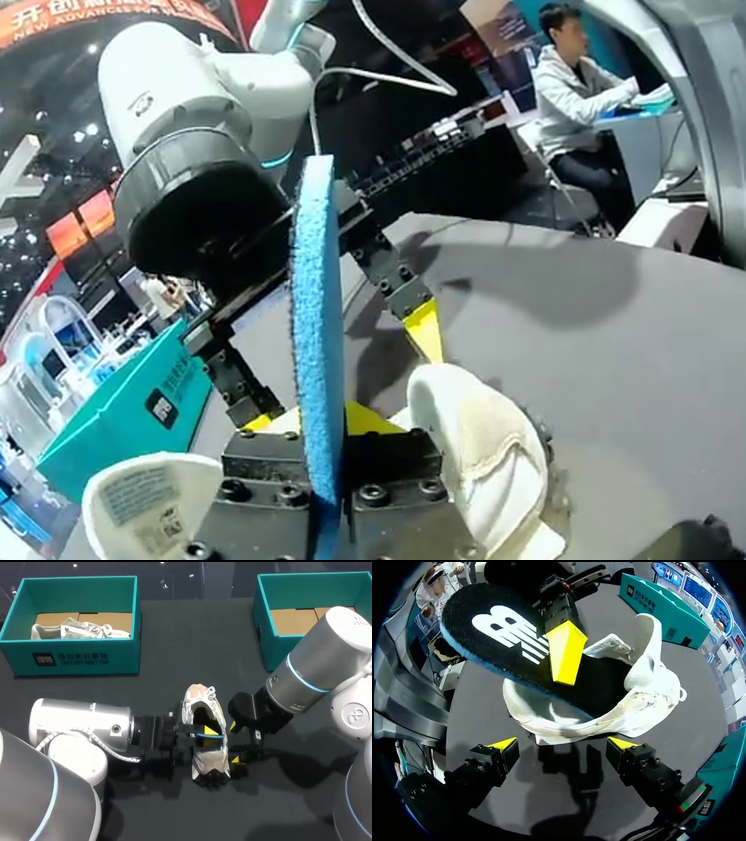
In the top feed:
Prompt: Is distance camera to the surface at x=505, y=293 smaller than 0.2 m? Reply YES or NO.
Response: NO

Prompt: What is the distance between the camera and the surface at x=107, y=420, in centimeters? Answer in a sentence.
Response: The distance between the lens and the surface at x=107, y=420 is 26.0 cm.

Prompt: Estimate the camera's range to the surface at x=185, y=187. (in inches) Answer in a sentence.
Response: The z-distance from the camera to the surface at x=185, y=187 is 3.7 in.

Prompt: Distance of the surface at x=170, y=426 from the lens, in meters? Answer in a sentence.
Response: The depth of the surface at x=170, y=426 is 0.368 m.

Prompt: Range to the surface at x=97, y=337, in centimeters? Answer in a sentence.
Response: Seen from the camera, the surface at x=97, y=337 lies at a depth of 383.2 cm.

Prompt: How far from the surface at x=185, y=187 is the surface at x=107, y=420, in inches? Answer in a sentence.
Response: The direct distance between the surface at x=107, y=420 and the surface at x=185, y=187 works out to 14.5 in.

